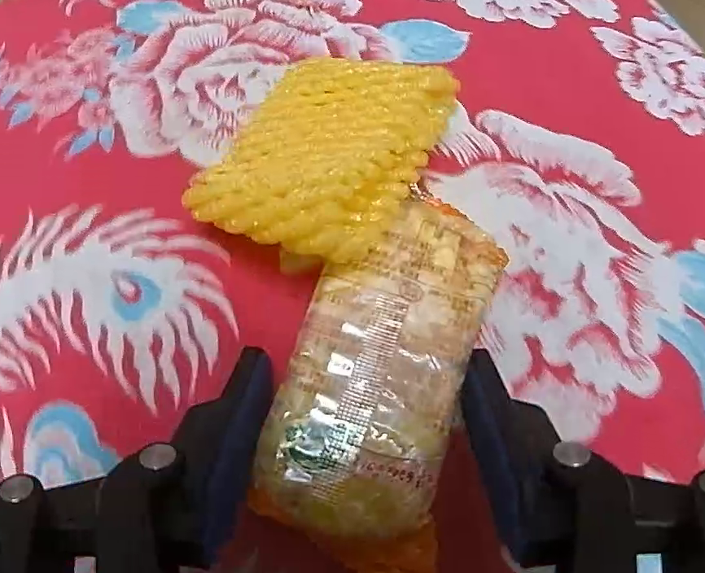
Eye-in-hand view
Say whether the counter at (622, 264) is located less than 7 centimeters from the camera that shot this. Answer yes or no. No
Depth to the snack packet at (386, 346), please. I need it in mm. ~111 millimeters
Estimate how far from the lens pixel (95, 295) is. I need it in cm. ~13.6 centimeters
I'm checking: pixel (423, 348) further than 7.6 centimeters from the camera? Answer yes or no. Yes
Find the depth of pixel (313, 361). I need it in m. ~0.109 meters
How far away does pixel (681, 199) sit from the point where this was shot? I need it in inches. ~6.7 inches
